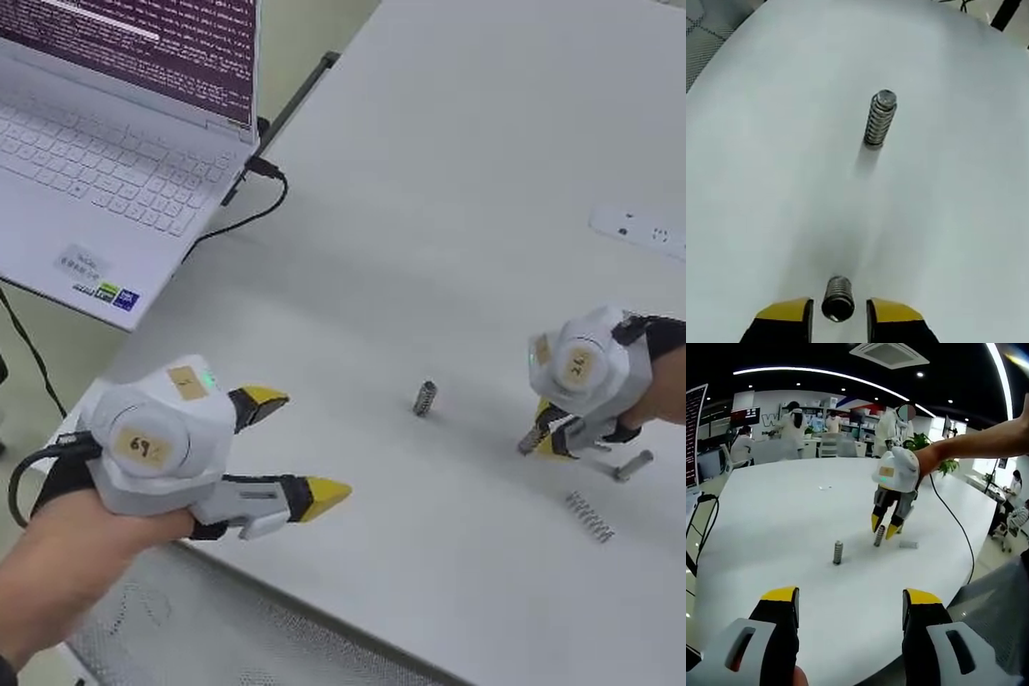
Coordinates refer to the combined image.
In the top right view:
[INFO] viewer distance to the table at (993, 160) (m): 0.18
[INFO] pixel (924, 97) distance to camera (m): 0.20
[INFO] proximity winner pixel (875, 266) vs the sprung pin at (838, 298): sprung pin at (838, 298)
